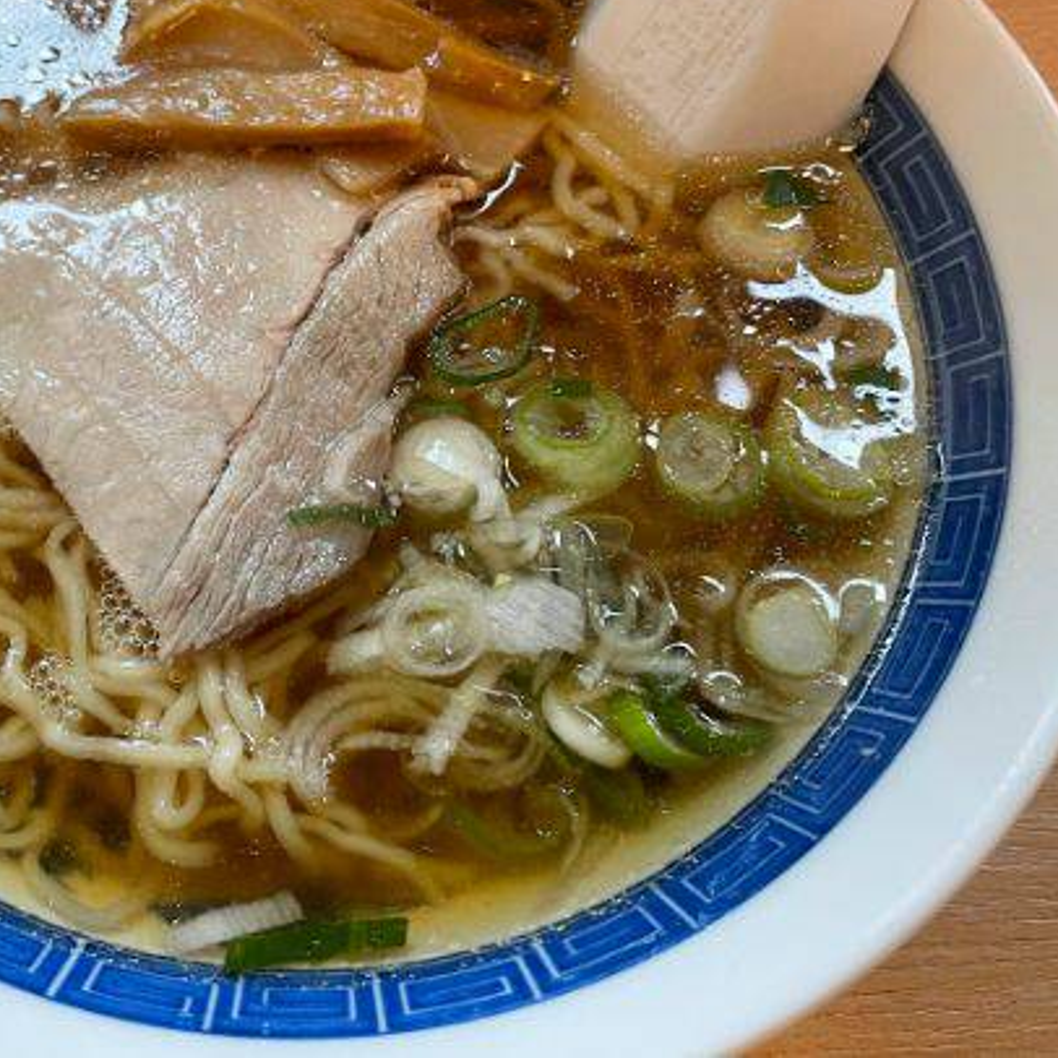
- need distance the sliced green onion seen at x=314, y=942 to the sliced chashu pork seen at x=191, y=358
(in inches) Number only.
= 3
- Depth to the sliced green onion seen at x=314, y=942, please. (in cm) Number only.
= 21
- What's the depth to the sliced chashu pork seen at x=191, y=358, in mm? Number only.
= 244
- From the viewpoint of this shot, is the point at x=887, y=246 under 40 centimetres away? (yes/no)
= yes
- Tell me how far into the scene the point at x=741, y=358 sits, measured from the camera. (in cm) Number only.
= 25
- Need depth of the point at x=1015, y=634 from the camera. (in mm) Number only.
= 207
